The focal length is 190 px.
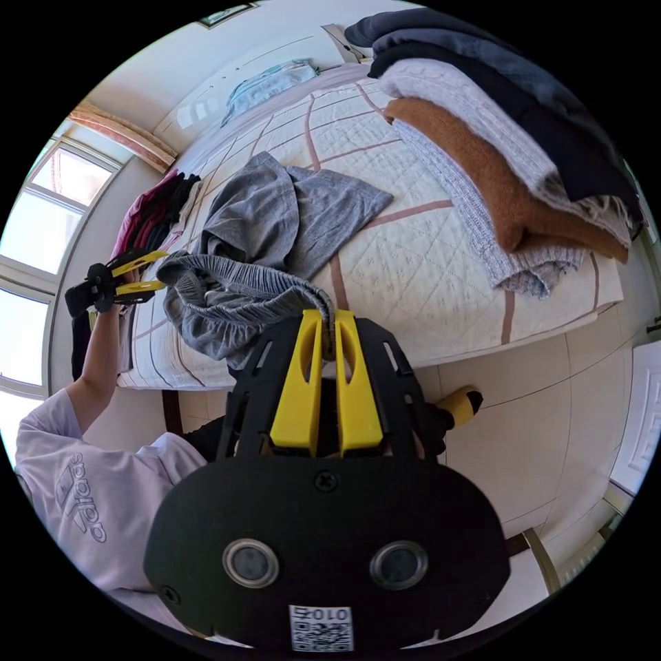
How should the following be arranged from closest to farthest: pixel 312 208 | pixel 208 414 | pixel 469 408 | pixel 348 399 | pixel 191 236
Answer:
pixel 348 399 < pixel 312 208 < pixel 191 236 < pixel 469 408 < pixel 208 414

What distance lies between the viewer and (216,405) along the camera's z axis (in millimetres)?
1343

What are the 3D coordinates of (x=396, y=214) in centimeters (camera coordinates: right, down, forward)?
(9.7, -18.3, 24.4)

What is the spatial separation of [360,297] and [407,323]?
0.074 m

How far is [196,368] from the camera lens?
1.357 ft

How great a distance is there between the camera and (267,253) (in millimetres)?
313

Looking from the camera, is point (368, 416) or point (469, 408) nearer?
point (368, 416)

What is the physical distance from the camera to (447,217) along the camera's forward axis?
0.701ft

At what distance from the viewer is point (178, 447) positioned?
0.403 metres

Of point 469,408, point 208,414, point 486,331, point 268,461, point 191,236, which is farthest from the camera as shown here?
point 208,414

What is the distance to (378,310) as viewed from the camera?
254 millimetres

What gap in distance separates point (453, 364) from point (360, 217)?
2.762 feet

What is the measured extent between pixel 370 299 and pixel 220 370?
0.340 m

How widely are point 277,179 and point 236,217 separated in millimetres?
133

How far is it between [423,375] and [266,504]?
3.158ft

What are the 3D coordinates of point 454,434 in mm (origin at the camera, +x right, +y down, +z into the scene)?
(614, 487, 773)

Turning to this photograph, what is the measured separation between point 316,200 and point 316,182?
0.047 meters

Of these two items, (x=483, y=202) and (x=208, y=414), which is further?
(x=208, y=414)

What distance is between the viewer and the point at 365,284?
0.256m

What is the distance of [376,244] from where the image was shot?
25.1cm

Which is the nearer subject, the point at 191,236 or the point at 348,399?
the point at 348,399

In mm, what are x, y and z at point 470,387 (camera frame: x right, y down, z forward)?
(665, 243, 763)

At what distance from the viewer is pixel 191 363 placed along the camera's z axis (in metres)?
0.410
